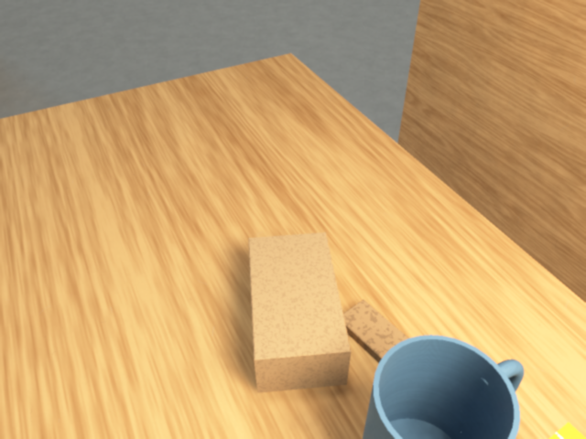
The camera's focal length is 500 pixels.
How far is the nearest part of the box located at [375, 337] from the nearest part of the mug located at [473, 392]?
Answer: ~3.7 cm.
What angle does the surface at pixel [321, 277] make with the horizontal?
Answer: ~0 deg.
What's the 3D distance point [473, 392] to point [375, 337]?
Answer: ~11.0 cm.
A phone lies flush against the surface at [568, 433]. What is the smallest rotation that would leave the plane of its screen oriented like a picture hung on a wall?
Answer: ~90 deg.
